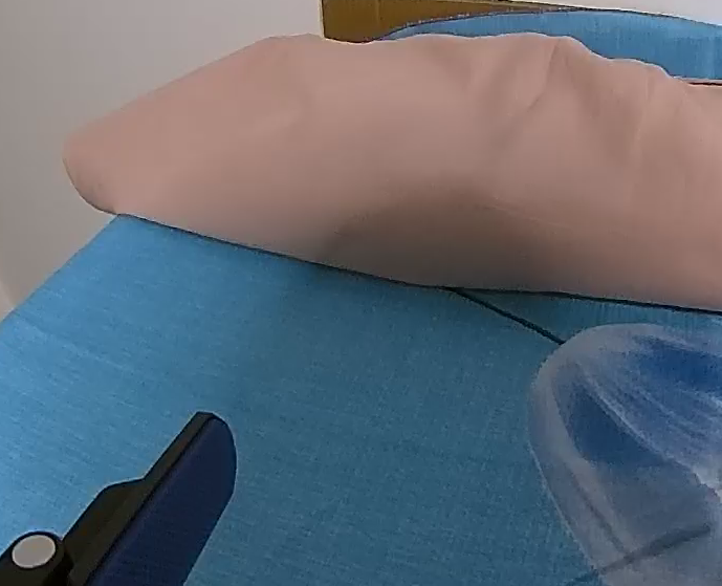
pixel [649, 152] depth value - 9.3 inches
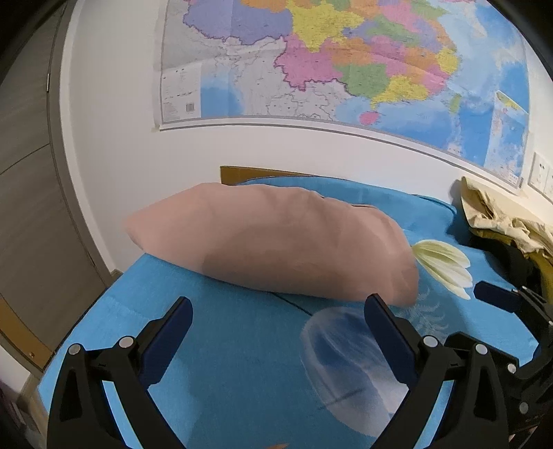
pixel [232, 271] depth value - 8.7 inches
